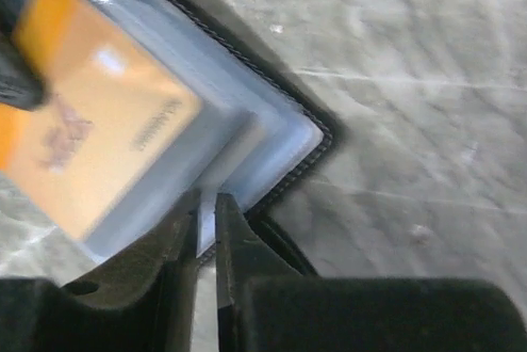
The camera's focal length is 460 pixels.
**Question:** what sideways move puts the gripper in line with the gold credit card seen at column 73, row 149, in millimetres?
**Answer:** left 44

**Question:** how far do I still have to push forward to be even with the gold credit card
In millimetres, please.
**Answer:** 15

